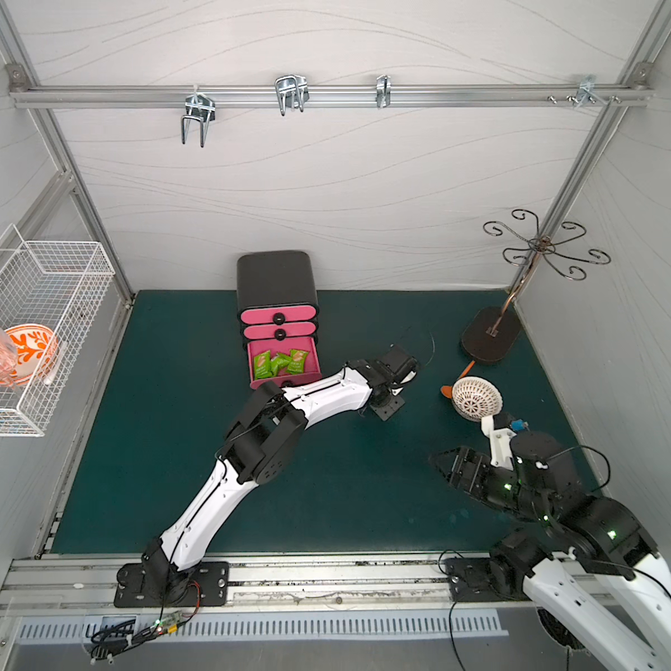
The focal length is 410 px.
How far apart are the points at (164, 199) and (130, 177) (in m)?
0.090
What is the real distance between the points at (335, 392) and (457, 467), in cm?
22.1
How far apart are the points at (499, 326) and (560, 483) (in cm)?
64.5
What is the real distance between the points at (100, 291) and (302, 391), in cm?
45.0
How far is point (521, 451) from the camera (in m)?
0.546
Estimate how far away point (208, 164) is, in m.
0.966
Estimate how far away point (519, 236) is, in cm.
91.7
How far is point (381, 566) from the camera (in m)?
0.781
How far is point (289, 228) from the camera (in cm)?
112.2
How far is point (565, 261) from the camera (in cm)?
87.6
